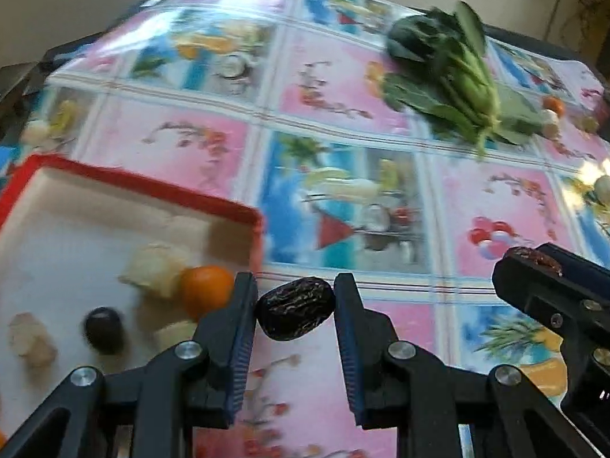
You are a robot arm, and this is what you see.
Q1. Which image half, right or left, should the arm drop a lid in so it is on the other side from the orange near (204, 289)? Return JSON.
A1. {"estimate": "right"}

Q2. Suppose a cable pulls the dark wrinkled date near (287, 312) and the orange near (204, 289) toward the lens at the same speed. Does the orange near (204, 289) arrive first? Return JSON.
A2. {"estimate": "no"}

